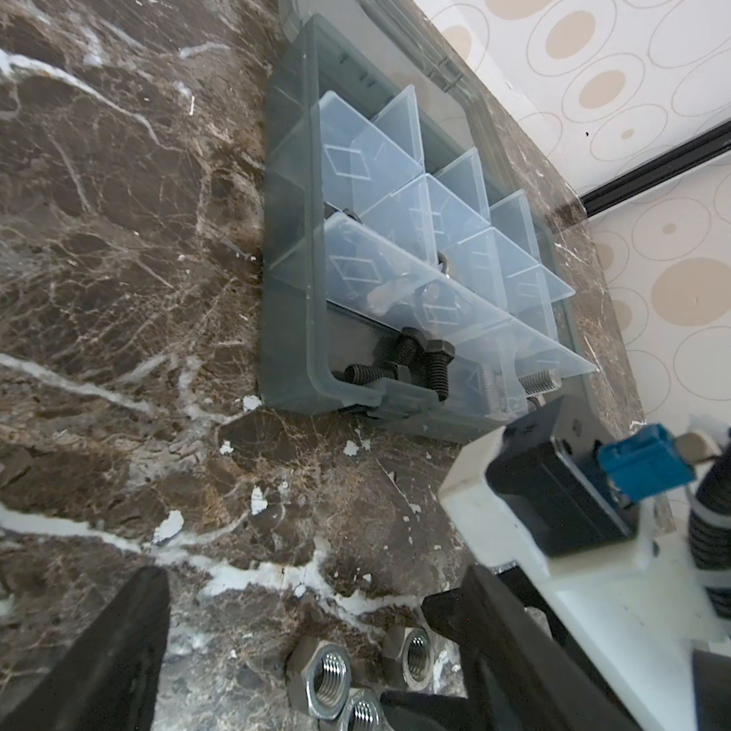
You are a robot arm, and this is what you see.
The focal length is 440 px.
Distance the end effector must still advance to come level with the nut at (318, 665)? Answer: 4.0 cm.
